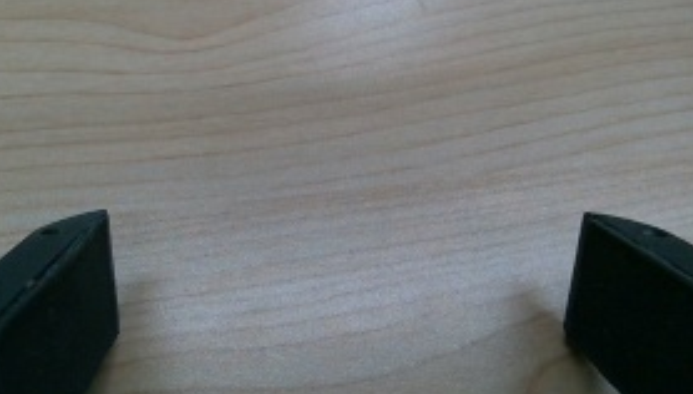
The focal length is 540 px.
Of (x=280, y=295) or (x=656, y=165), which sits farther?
(x=656, y=165)

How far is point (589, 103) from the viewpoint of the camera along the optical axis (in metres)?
0.131

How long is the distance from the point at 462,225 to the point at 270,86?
2.12 inches

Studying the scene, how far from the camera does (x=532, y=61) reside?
13.6cm

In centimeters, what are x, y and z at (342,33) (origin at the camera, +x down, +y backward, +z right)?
(-4.1, -13.6, -0.1)

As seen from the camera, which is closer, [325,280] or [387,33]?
[325,280]

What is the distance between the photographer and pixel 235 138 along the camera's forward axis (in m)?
0.118

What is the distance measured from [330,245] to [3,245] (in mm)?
66

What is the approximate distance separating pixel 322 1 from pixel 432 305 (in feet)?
0.274

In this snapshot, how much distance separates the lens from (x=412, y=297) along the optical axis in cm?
10.4

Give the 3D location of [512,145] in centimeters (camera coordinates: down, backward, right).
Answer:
(-1.1, -12.3, 3.6)

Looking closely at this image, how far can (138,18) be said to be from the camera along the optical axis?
0.134m

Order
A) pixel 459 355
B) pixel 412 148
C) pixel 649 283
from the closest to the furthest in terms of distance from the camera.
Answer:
pixel 649 283
pixel 459 355
pixel 412 148

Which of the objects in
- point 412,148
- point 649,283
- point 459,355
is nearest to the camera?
point 649,283

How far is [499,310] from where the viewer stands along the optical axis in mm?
104

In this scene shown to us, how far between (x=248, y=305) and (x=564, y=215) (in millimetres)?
67

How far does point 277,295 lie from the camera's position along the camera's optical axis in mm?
102

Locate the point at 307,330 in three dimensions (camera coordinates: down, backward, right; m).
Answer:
(0.025, -0.099, -0.007)

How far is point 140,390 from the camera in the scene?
0.300 ft

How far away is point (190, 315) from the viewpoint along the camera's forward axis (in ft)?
0.324

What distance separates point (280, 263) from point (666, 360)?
6.4 cm

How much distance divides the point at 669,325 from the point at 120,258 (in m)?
0.091
